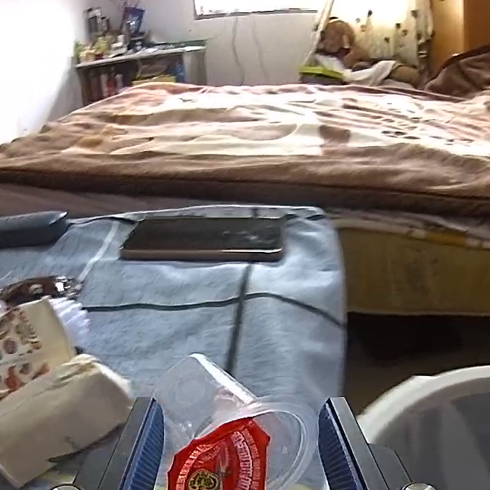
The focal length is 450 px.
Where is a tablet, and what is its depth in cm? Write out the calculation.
Pixel: (207, 240)
Endpoints: (126, 237), (284, 239)
Size in pixels = sqrt((284 - 126)**2 + (239 - 237)**2) = 158 px
Real size ~ 15.9 cm
Distance from the camera = focal length * real size / size in pixels = 450 * 15.9 / 158 = 45.3 cm
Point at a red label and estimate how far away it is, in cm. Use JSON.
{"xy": [229, 451], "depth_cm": 11.3}
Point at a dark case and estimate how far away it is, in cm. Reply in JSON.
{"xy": [15, 229], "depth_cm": 46.4}
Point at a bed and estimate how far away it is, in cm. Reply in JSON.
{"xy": [320, 146], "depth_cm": 93.6}
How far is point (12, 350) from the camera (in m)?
0.227
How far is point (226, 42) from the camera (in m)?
2.535
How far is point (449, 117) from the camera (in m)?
1.289
